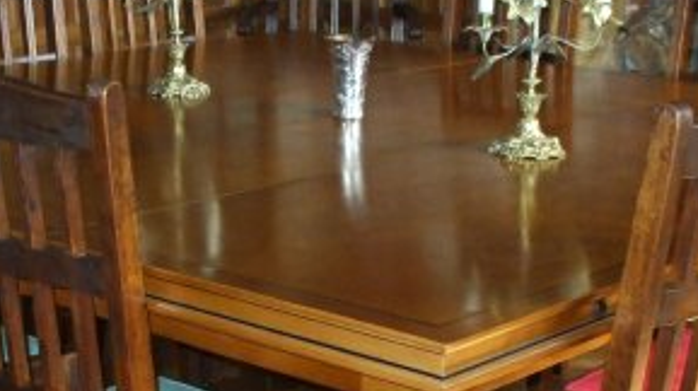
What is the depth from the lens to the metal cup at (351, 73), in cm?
290.2
